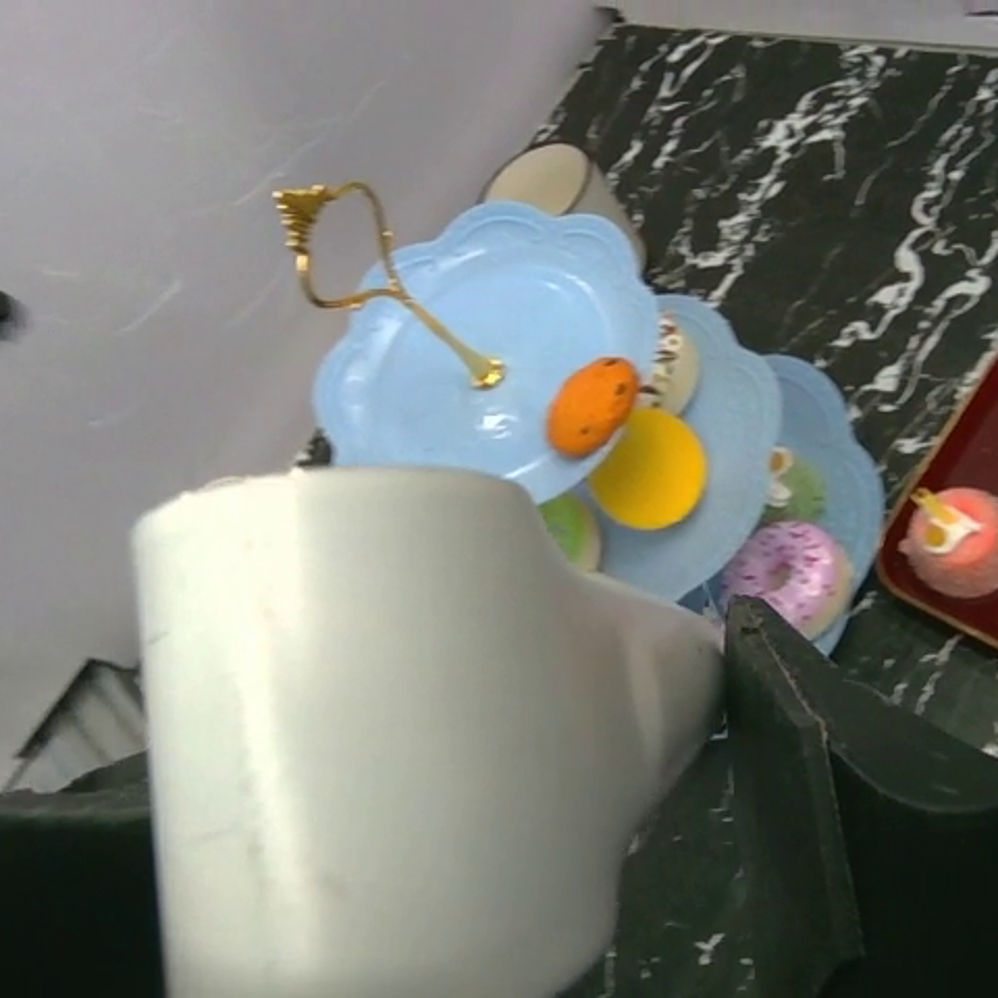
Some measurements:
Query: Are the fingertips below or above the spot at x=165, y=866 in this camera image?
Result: Above
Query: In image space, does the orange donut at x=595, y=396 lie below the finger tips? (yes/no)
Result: No
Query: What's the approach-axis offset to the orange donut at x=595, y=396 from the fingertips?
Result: 17.0 centimeters
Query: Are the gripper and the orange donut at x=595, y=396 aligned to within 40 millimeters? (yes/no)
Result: No
